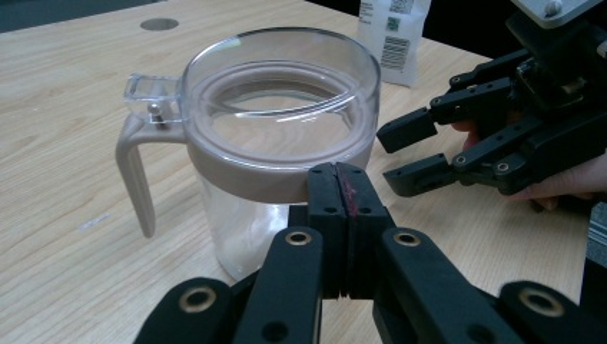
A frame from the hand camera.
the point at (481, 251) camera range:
19.3 cm
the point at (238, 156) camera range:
10.0 cm
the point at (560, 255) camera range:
19.4 cm
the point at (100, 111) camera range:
27.2 cm
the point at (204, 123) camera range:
9.7 cm
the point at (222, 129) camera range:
9.2 cm
